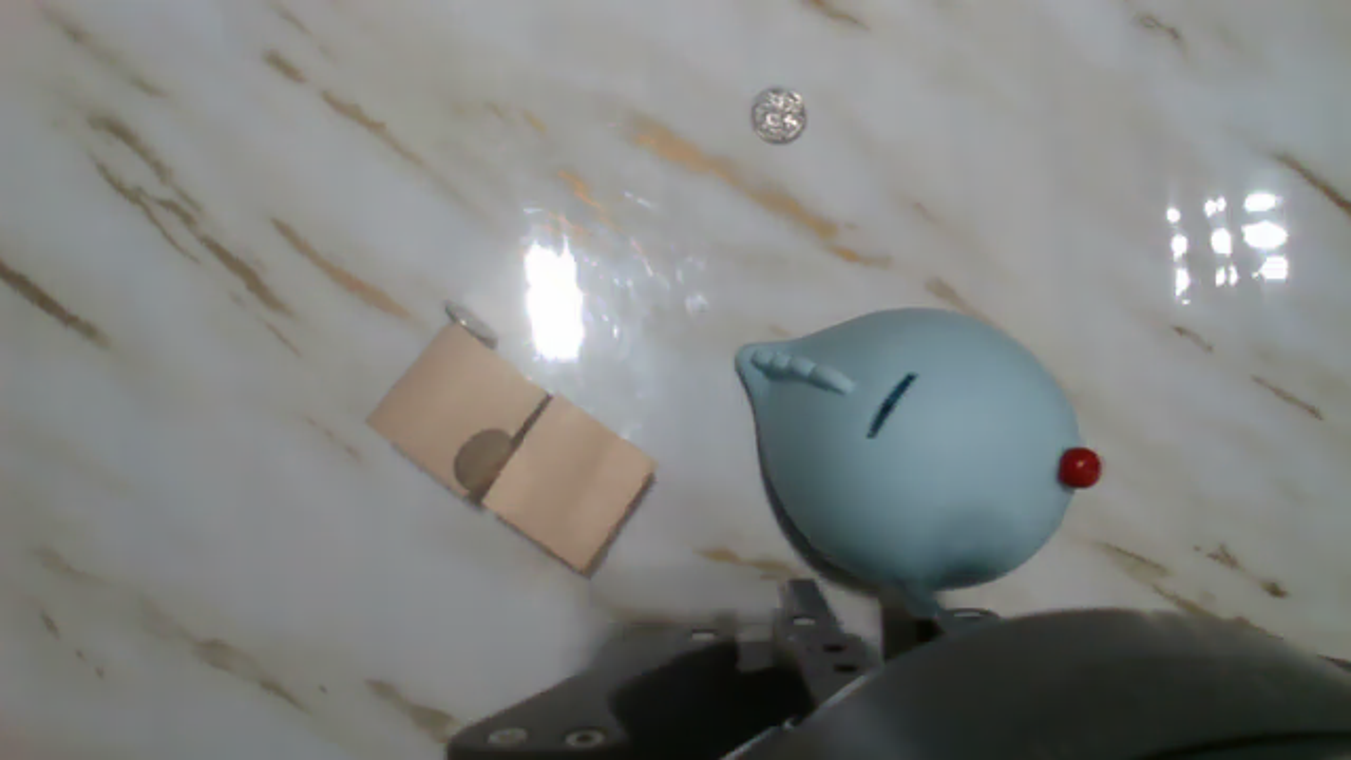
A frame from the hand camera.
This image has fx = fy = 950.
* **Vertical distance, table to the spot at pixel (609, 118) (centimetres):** 0.0
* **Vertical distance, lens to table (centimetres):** 41.6
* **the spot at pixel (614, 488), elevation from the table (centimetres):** 4.8
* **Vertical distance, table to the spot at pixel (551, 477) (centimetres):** 4.8
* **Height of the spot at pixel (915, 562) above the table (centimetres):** 9.1
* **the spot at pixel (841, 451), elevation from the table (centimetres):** 9.3
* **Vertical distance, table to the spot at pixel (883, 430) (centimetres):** 10.3
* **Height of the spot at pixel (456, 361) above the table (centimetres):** 4.8
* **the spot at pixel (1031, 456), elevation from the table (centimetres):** 10.8
